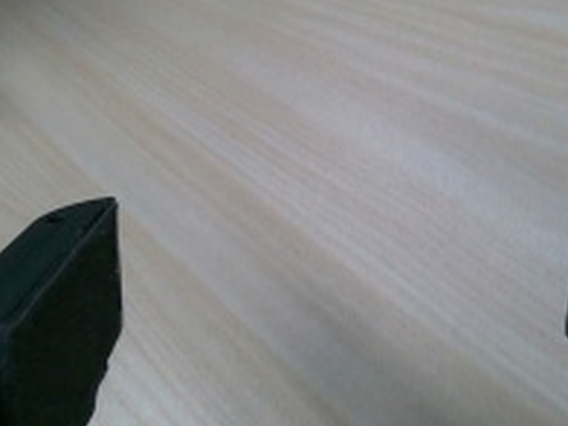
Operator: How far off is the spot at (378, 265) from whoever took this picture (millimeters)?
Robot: 158
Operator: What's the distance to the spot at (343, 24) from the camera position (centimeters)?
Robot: 21
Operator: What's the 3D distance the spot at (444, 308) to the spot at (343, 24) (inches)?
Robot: 4
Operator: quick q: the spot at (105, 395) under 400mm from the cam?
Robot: Yes.
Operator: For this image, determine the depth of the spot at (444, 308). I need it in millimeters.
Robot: 147
